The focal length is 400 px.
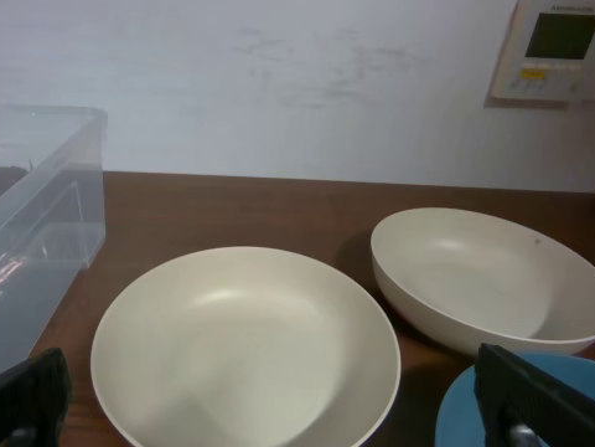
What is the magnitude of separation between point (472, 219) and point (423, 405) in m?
0.236

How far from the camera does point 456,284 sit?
0.426m

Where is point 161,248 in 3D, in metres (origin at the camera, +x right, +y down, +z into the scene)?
(-0.149, 0.028, 0.429)

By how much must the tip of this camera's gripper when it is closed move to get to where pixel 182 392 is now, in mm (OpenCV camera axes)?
(-73, 85, 184)

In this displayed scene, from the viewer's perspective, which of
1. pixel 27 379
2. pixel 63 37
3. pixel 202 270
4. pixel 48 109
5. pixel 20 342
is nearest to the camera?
pixel 27 379

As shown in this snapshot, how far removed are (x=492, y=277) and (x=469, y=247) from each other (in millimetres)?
40

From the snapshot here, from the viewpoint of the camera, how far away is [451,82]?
0.588 m

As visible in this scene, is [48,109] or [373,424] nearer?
[373,424]

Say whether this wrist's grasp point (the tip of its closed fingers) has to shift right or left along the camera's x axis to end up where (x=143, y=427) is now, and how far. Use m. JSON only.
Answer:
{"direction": "left", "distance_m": 0.086}

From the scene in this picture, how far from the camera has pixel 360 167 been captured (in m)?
0.637

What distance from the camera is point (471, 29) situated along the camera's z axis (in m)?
0.556

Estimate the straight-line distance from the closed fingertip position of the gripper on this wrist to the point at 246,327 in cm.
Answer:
25.6

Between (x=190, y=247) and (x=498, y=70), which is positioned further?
(x=498, y=70)

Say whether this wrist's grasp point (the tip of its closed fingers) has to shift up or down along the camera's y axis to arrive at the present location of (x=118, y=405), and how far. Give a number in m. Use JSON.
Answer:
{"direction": "down", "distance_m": 0.073}

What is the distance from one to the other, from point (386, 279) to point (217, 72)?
37.8 centimetres

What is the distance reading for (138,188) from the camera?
0.554 meters

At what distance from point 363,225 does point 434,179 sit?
0.204m

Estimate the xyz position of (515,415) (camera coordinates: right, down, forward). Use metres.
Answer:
(0.040, 0.036, 0.078)

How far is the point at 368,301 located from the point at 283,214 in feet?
0.791

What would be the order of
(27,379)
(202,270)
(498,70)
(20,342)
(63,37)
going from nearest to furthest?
1. (27,379)
2. (20,342)
3. (202,270)
4. (63,37)
5. (498,70)

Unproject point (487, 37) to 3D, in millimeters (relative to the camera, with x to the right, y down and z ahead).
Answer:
(257, -251, 564)

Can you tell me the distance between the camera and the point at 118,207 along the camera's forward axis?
0.497m

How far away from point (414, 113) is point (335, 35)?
0.163 m

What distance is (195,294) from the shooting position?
34.0 centimetres

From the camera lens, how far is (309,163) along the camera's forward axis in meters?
0.627

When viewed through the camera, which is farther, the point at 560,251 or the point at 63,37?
the point at 63,37

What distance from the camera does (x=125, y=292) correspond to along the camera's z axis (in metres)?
0.292
